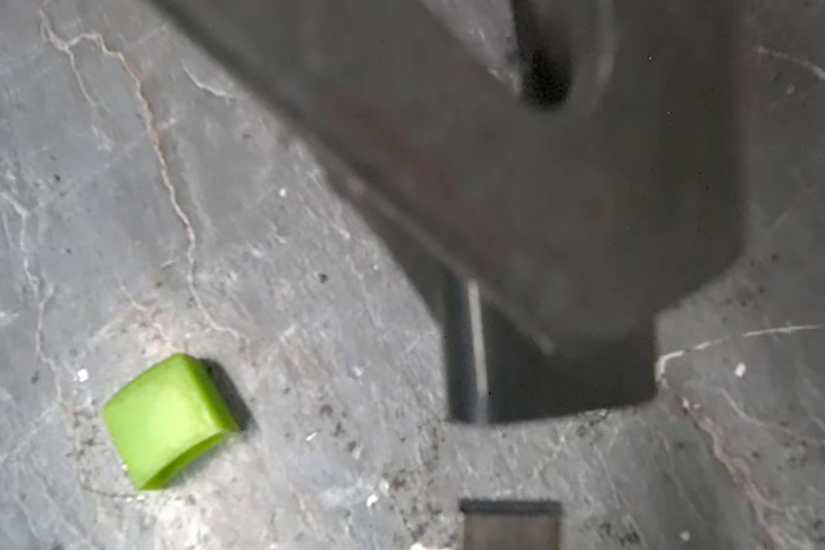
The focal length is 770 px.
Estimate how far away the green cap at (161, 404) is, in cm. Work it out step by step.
True span ≈ 1.8 cm
Endpoints: (139, 375), (201, 458)
Span in the image = √((201 - 139)² + (458 - 375)²) = 104 px
Depth = focal length × true span / span in the image = 770 × 1.8 / 104 = 13.3 cm
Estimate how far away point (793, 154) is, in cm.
14.4
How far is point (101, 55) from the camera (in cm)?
15.8
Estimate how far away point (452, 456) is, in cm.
14.1
